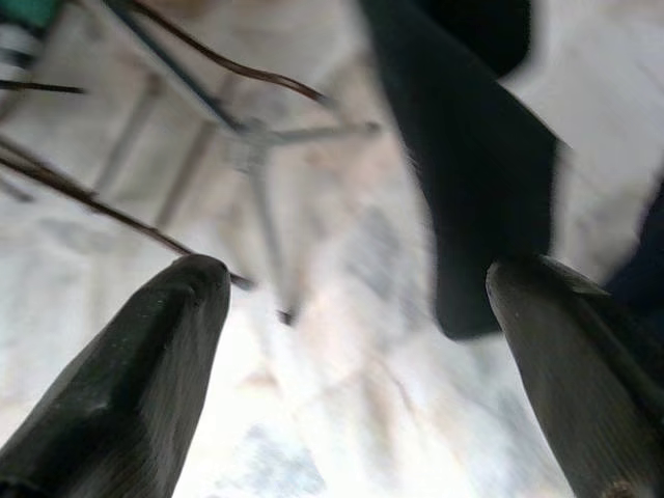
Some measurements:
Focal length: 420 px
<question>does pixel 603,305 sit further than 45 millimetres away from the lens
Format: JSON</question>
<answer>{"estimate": true}</answer>
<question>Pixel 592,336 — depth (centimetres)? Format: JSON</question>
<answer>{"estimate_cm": 6.3}</answer>
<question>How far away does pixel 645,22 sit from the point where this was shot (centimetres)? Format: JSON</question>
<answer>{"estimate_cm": 83.1}</answer>
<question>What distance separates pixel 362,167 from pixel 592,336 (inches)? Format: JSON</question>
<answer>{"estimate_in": 32.5}</answer>
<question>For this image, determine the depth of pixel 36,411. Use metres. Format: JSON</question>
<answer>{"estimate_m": 0.058}</answer>
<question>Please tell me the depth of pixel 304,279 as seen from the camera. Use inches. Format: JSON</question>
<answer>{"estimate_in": 33.3}</answer>
